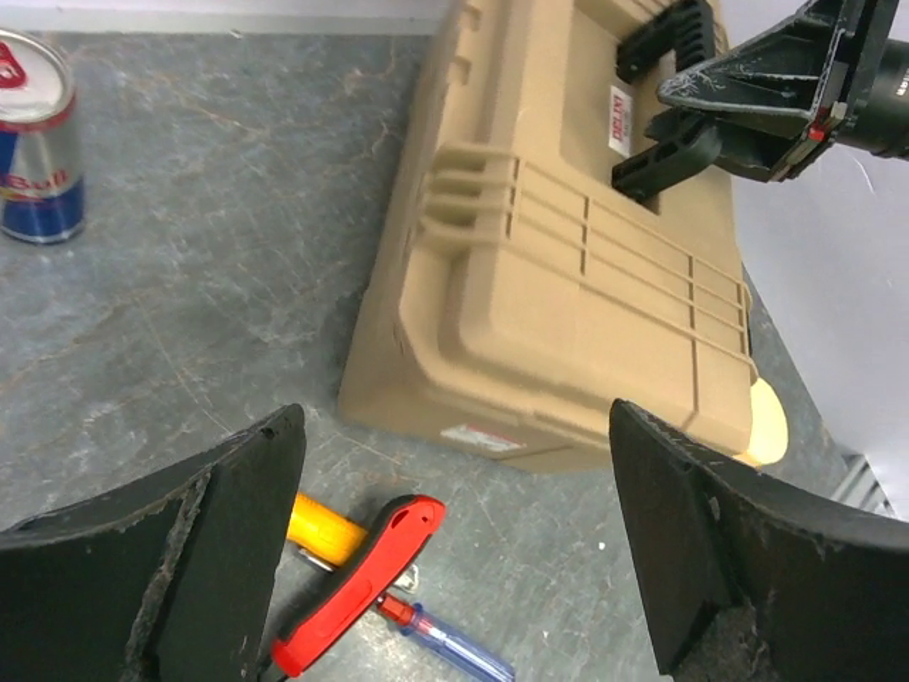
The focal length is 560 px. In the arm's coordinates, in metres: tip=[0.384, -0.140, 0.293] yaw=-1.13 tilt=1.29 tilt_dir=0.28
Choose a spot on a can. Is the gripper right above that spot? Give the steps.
Can: at (43, 183)
Where the gripper would land: (261, 506)
Gap right in the picture: about -0.149 m
Gap up in the picture: about 0.153 m
Picture right, in the arm's axes = (cos(yaw), sin(yaw)) = (cos(-1.13), sin(-1.13)) = (0.427, -0.904)
Picture up, in the arm's axes = (-sin(yaw), cos(yaw)) = (0.904, 0.427)
Move = gap right * picture right + gap up * picture up = -0.149 * (0.427, -0.904) + 0.153 * (0.904, 0.427) = (0.075, 0.200) m
New position = tip + move = (0.384, -0.140) + (0.075, 0.200) = (0.459, 0.060) m
Distance to move = sqrt(0.075^2 + 0.200^2) = 0.214 m
Lined up (within 0.02 m)? 0.214 >= 0.02, so no
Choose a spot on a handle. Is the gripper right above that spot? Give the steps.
Handle: at (405, 524)
Where the gripper would land: (261, 506)
Gap right in the picture: about 0.090 m
Gap up in the picture: about -0.011 m
Picture right, in the arm's axes = (cos(yaw), sin(yaw)) = (cos(-1.13), sin(-1.13)) = (0.427, -0.904)
Picture up, in the arm's axes = (-sin(yaw), cos(yaw)) = (0.904, 0.427)
Move = gap right * picture right + gap up * picture up = 0.090 * (0.427, -0.904) + (-0.011) * (0.904, 0.427) = (0.028, -0.086) m
New position = tip + move = (0.384, -0.140) + (0.028, -0.086) = (0.412, -0.226) m
Distance to move = sqrt(0.028^2 + (-0.086)^2) = 0.090 m
Lined up (within 0.02 m)? 0.090 >= 0.02, so no
